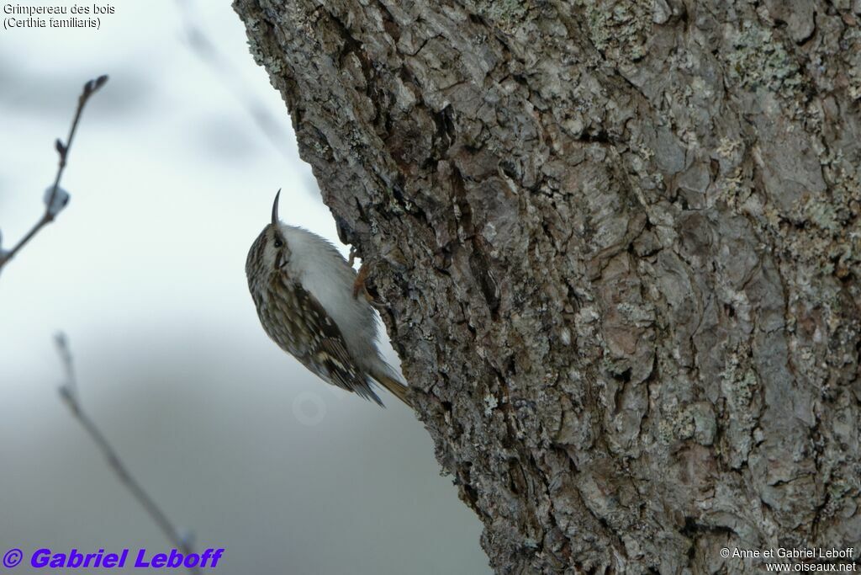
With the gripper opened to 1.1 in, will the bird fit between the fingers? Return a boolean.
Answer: false
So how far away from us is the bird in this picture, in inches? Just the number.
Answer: 23.8
